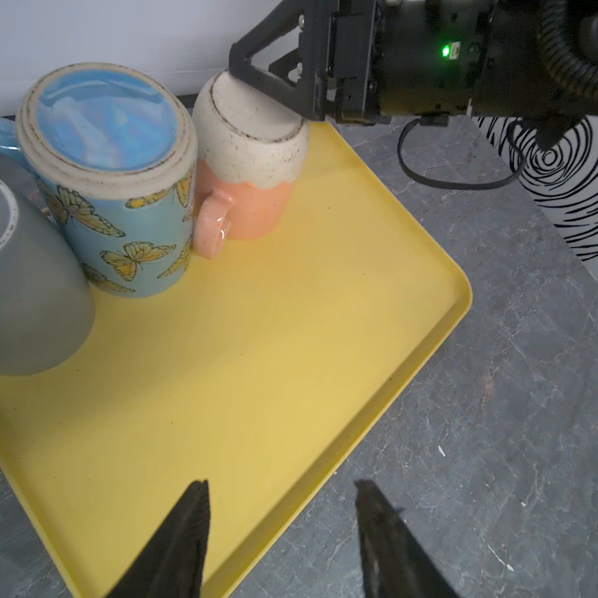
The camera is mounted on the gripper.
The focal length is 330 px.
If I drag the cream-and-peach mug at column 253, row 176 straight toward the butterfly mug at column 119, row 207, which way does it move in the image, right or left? left
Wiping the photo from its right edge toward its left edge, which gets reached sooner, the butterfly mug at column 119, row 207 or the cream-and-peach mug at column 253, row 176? the cream-and-peach mug
